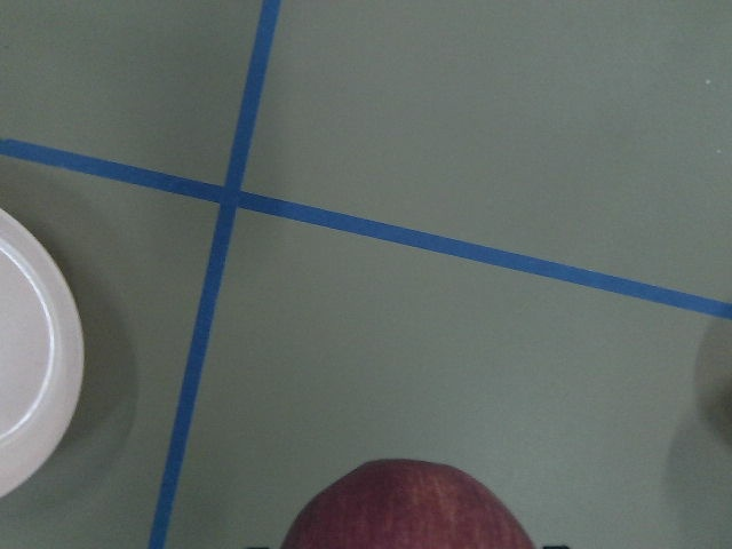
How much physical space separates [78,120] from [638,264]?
35.3cm

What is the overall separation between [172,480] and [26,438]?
8.8cm

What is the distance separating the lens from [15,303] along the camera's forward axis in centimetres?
31.1

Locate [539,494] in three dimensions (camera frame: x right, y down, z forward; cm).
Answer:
(11.7, 14.7, 35.8)

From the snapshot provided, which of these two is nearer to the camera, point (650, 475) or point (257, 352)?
point (257, 352)

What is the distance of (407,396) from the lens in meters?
0.34

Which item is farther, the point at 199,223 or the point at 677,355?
the point at 677,355

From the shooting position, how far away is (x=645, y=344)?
0.35 meters

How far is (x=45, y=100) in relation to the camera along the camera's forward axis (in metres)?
0.30

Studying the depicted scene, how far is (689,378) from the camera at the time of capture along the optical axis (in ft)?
1.16

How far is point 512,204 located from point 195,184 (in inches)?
7.60

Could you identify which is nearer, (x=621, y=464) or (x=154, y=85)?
(x=154, y=85)

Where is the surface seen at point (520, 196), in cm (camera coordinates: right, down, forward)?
(9.6, -5.0, 32.9)

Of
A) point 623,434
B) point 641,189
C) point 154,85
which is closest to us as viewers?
point 154,85

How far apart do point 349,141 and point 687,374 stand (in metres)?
0.27

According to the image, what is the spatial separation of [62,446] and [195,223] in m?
0.16

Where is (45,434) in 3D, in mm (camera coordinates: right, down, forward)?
(-185, 91, 305)

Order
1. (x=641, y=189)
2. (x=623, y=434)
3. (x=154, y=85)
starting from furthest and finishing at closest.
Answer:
(x=623, y=434)
(x=641, y=189)
(x=154, y=85)

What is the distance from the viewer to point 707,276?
0.34 meters

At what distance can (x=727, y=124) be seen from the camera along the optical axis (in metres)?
0.33

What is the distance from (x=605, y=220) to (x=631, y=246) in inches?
0.98

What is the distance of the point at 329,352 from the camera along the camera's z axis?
0.34m

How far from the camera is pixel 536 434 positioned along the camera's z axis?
35.1cm
